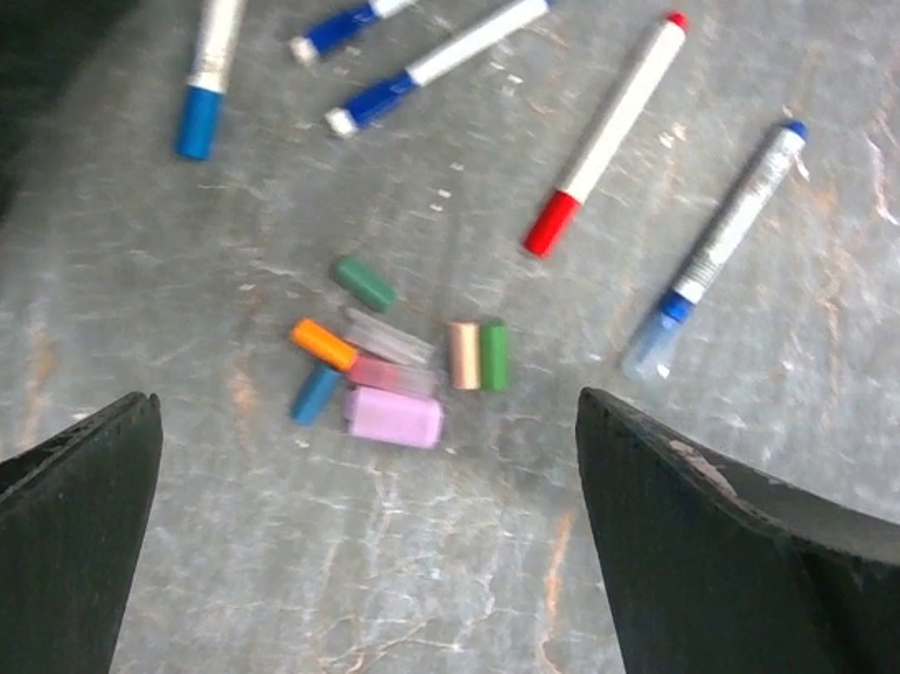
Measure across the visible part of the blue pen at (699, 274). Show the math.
Real span ≈ 13.2 cm
Edge pixels: (637, 378), (792, 121)
Span in the image = √((792 - 637)² + (378 - 121)²) = 300 px
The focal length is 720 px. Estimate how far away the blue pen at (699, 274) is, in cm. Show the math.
Distance from the camera = focal length × real span / span in the image = 720 × 13.2 / 300 = 31.7 cm
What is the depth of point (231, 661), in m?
0.357
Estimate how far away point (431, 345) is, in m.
0.334
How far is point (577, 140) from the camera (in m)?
0.327
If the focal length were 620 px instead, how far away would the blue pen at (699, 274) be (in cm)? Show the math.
Distance from the camera = focal length × real span / span in the image = 620 × 13.2 / 300 = 27.3 cm
